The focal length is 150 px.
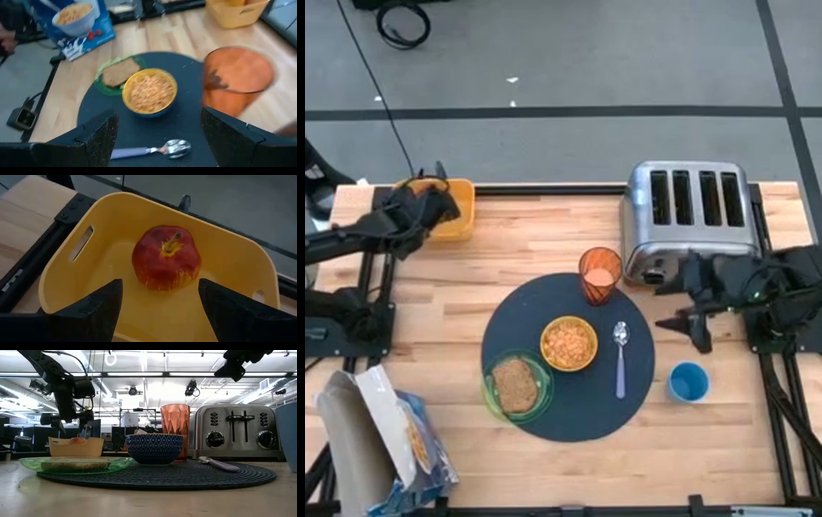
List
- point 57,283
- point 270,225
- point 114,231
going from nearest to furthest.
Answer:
point 57,283, point 114,231, point 270,225

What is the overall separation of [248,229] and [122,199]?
1.74 meters

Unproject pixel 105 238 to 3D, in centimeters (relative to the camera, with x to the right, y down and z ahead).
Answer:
(-5.9, -2.8, 19.9)

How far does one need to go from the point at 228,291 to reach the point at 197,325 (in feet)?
0.44

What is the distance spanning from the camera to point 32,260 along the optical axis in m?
0.19

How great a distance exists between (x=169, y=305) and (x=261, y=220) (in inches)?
76.67

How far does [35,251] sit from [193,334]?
22.8 cm

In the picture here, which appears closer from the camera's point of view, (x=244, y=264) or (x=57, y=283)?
(x=57, y=283)

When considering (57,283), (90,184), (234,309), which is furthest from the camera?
(90,184)

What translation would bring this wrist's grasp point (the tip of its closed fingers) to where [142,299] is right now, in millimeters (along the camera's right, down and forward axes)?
(-20, 32, 88)

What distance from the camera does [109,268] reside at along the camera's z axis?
0.21 meters

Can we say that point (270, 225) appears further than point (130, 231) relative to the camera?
Yes

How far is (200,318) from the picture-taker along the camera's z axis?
0.20m

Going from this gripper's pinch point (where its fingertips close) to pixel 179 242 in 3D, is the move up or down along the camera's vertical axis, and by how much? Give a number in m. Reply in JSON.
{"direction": "up", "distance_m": 0.036}

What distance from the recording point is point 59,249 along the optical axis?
0.13 meters

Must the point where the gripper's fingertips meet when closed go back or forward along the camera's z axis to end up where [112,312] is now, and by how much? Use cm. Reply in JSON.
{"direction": "back", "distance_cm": 2.6}

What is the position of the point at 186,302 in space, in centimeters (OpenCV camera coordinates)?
(5.1, 5.9, 20.6)

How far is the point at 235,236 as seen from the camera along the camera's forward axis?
17.0cm

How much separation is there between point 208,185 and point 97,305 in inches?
79.98

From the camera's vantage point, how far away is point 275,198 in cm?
186.3

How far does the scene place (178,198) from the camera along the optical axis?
60.76 inches

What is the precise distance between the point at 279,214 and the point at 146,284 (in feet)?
7.51

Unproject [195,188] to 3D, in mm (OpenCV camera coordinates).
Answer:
(510, -794, 1666)

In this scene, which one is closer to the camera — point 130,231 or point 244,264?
point 244,264

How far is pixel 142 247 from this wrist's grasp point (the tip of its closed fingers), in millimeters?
53

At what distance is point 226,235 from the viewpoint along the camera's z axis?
0.17 m

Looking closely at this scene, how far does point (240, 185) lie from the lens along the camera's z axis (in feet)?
6.08
